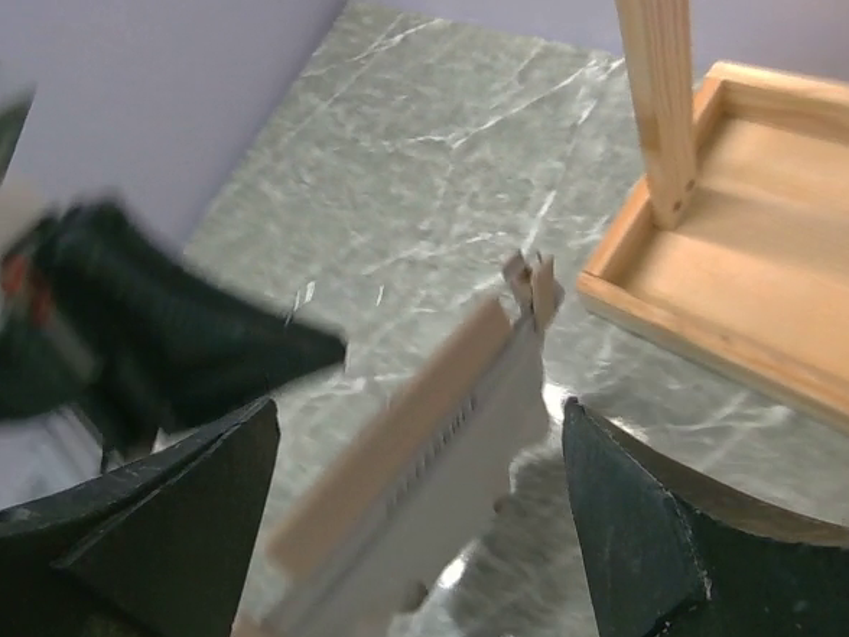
Lateral offset, tool tip to the underwear seen at (462, 484)?
Answer: Approximately 0.021 m to the right.
From the fingertips, how far forward (along the gripper axis) is the underwear seen at (462, 484)?
Answer: 0.078 m from the fingertips.
